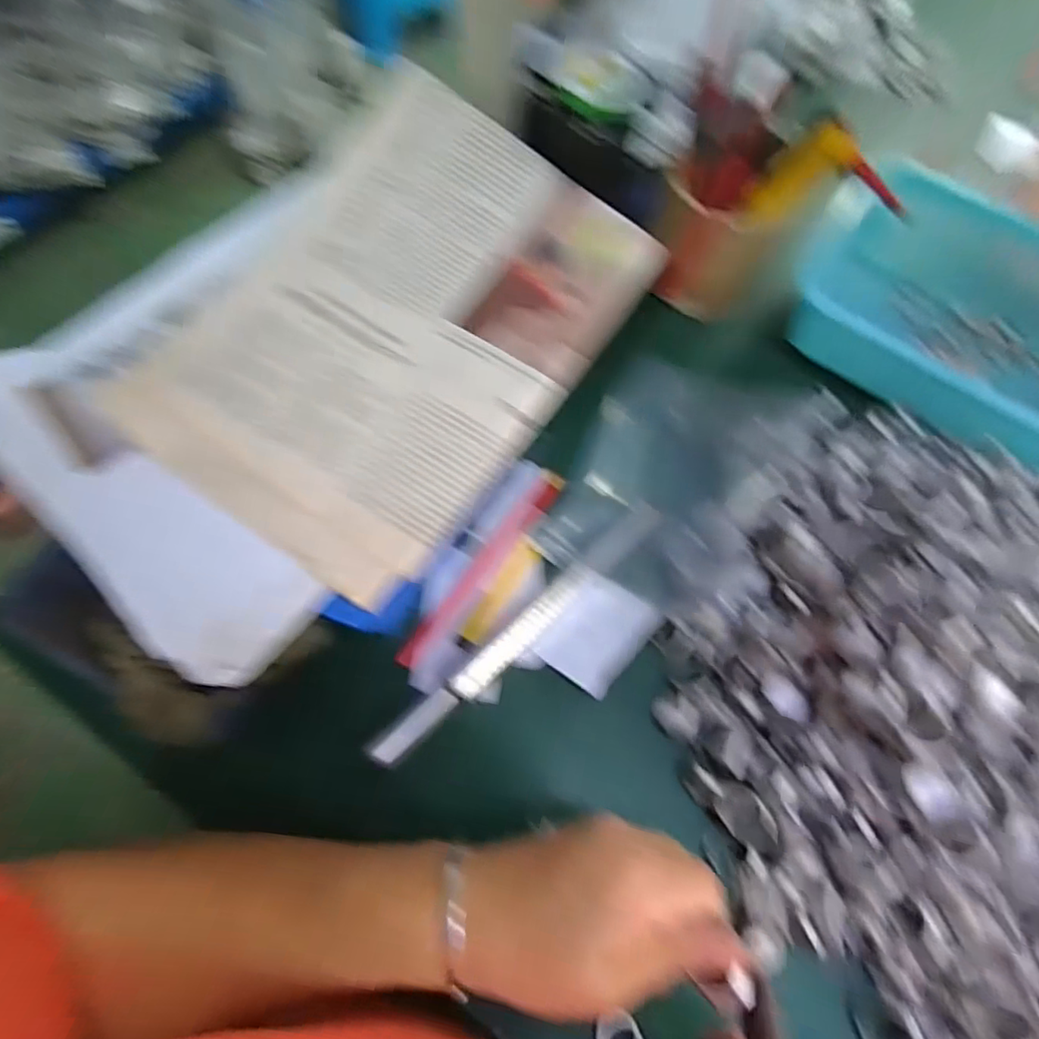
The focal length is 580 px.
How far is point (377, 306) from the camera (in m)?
0.31
